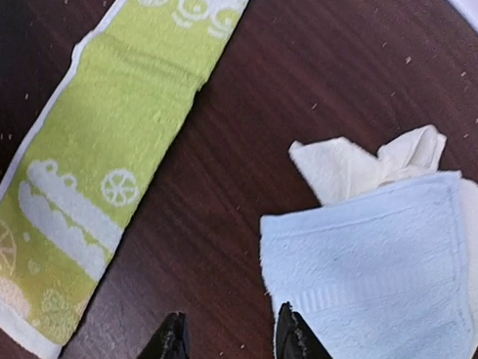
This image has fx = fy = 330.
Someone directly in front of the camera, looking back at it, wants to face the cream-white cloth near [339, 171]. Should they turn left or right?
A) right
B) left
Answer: B)
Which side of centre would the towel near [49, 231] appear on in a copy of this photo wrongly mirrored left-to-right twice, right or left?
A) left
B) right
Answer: A)
